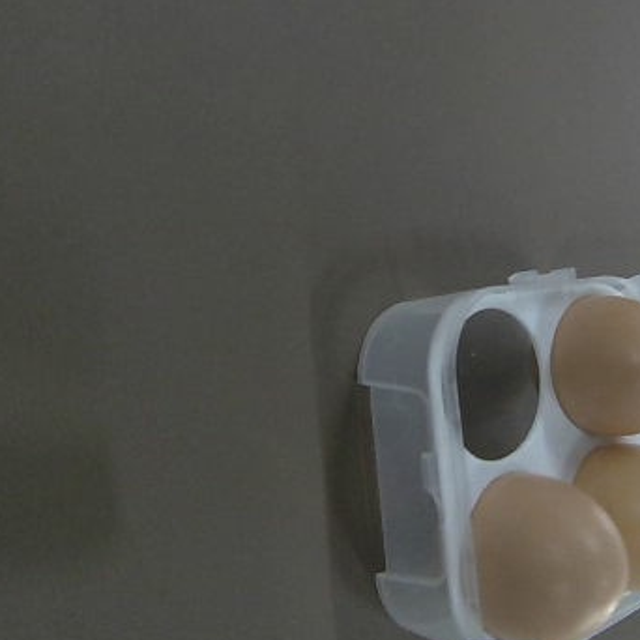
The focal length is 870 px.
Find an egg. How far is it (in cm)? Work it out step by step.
Position in the image: (551, 560)
Opposite edges: (476, 559), (627, 559)
Size in the image = 627 − 476 = 151 px
Physical size ≈ 3.9 cm
Distance from the camera = focal length × physical size ÷ size in the image = 870 × 3.9 ÷ 151 = 22.5 cm
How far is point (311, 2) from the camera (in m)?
0.251
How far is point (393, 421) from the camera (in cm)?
23.3
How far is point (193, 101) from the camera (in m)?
0.220
